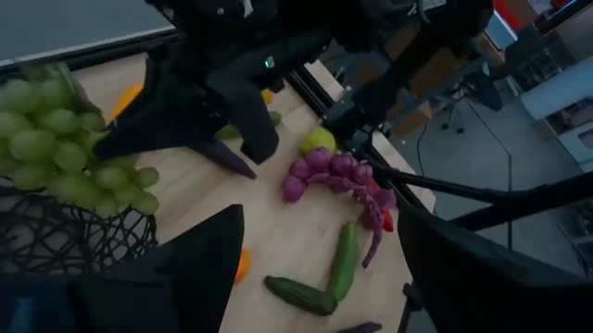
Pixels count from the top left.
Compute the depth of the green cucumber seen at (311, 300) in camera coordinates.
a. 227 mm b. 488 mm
b
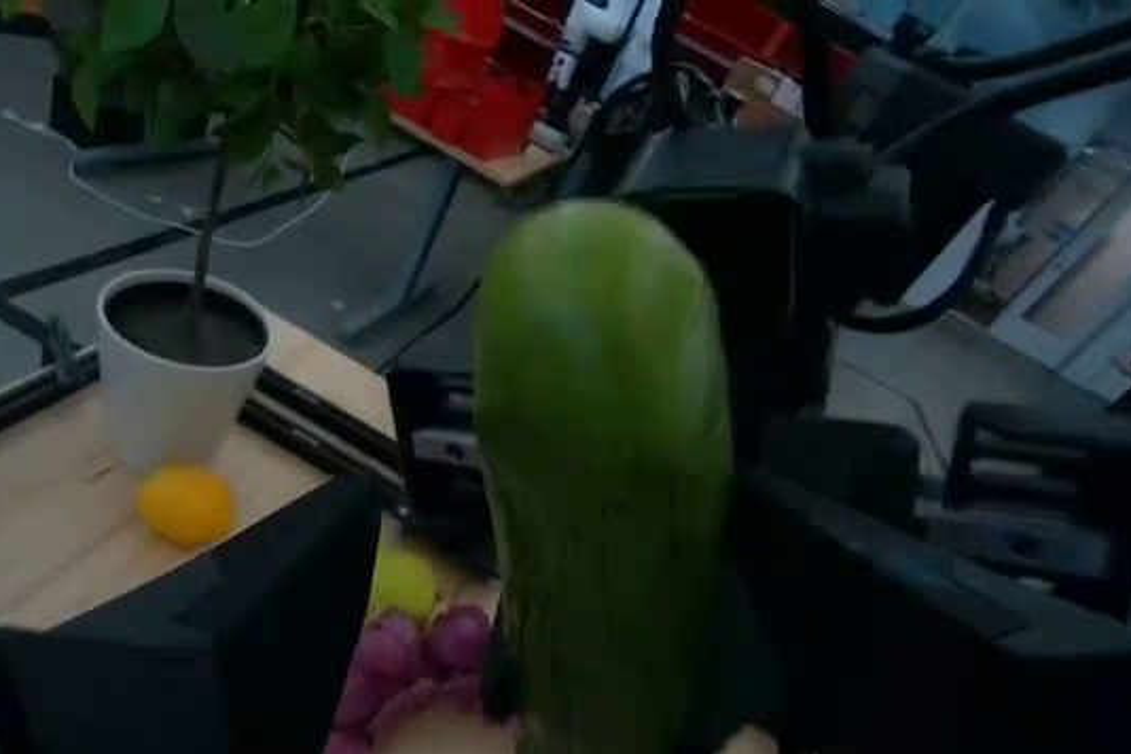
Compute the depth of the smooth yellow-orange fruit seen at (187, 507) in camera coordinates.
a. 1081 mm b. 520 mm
b
